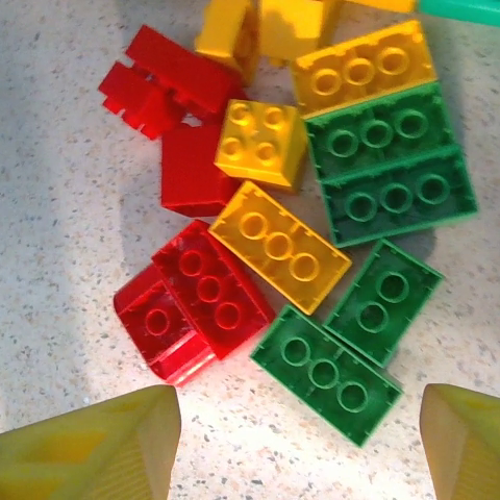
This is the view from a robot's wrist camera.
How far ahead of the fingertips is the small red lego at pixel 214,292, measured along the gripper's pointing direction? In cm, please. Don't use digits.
ten centimetres

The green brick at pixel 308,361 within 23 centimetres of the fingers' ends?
yes

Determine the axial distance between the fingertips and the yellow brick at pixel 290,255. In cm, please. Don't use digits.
ten centimetres

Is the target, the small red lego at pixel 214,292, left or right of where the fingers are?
left

